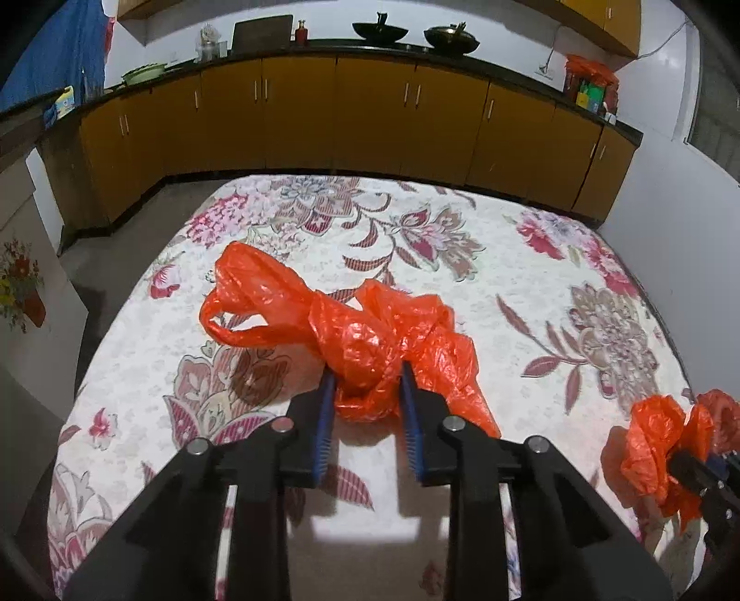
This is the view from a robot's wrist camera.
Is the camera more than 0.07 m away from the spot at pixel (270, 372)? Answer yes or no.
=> Yes
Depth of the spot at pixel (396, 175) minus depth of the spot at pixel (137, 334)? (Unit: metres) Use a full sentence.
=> From the viewpoint, the spot at pixel (396, 175) is farther than the spot at pixel (137, 334) by approximately 1.317 m.
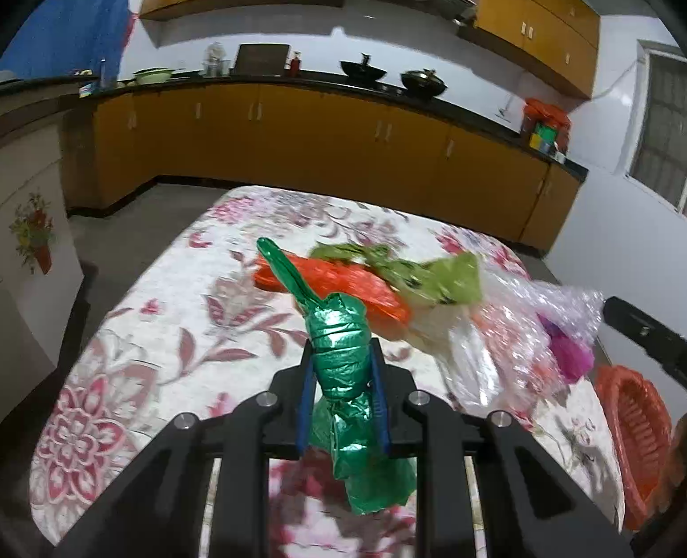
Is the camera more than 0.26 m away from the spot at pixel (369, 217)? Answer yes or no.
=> Yes
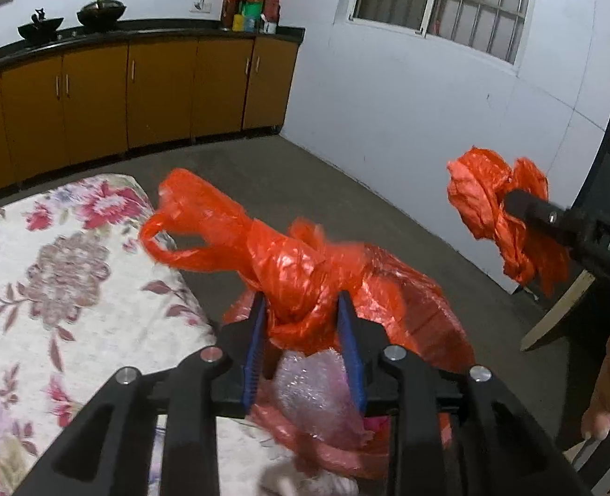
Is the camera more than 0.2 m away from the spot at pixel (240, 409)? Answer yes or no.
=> No
